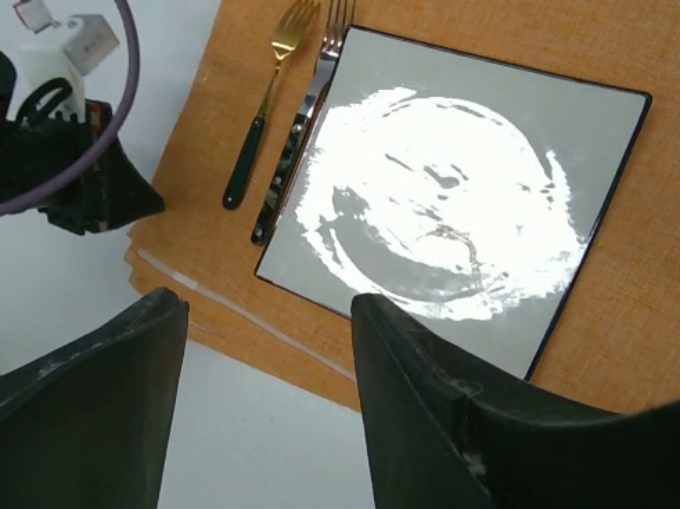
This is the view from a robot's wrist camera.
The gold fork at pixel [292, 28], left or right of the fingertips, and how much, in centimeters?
right 1.7 cm
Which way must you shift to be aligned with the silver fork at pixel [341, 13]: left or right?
right
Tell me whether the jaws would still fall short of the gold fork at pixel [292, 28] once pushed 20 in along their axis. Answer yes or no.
no
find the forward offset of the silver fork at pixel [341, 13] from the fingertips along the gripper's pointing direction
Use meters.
0.343 m
